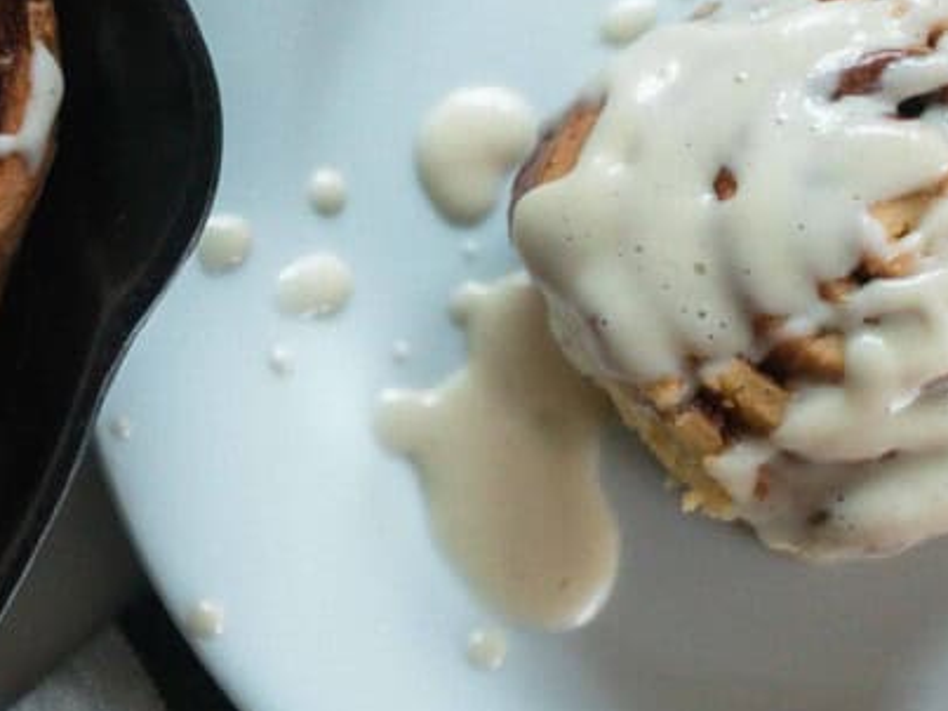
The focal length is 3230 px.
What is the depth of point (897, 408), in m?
0.44
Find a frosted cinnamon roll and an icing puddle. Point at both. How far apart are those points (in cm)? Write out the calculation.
Frosted cinnamon roll: at (855, 250), depth ≈ 43.6 cm
Icing puddle: at (513, 462), depth ≈ 47.7 cm
Difference across the image ≈ 5.6 cm
Depth difference = 47.7 − 43.6 = 4.1 cm
Total distance = √(difference across the image² + depth difference²) = √(5.6² + 4.1²) = 6.9 cm
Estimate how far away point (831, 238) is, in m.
0.44
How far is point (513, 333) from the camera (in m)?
0.48
